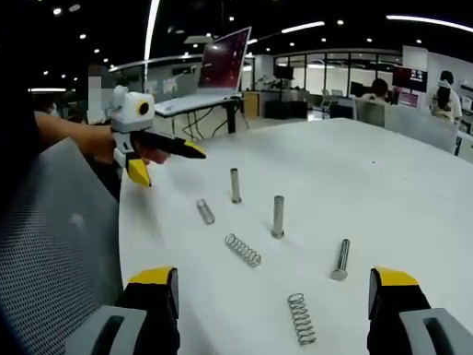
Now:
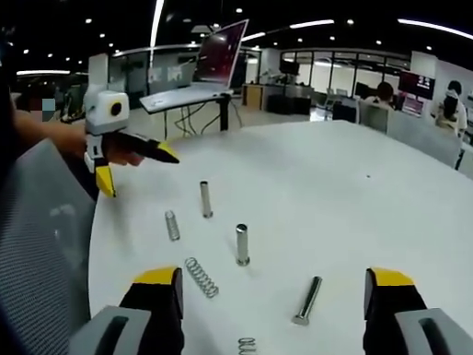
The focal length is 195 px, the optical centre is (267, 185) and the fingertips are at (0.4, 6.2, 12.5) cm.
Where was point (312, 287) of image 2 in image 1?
[342, 247]
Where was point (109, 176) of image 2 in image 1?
[144, 168]
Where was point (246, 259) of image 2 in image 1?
[281, 232]
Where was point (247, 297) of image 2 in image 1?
[287, 262]
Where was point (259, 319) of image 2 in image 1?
[301, 278]
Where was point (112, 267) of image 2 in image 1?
[146, 254]
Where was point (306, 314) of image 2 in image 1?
[344, 268]
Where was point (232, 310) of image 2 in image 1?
[276, 273]
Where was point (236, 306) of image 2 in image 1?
[279, 270]
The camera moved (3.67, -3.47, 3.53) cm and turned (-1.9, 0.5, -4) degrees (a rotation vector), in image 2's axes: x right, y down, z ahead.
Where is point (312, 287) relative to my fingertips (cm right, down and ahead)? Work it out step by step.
Same point in image 1: (342, 247)
Lens distortion: too large to triangulate
Depth by eye: about 18.6 cm
Right of the camera: about 4.9 cm
Down from the camera: about 10.9 cm
Offset = (right, down, depth) - fingertips = (4.9, 10.9, 18.6) - (0.4, 6.2, 12.5) = (4.5, 4.7, 6.1) cm
Between the fingers? no
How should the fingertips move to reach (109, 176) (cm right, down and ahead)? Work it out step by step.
Same point in image 1: (144, 168)
Lens distortion: too large to triangulate
Depth by eye: about 18.7 cm
Right of the camera: about -19.8 cm
Down from the camera: about -1.1 cm
Offset = (right, down, depth) - fingertips = (-19.8, -1.1, 18.7) - (0.4, 6.2, 12.5) = (-20.2, -7.3, 6.2) cm
Between the fingers? no
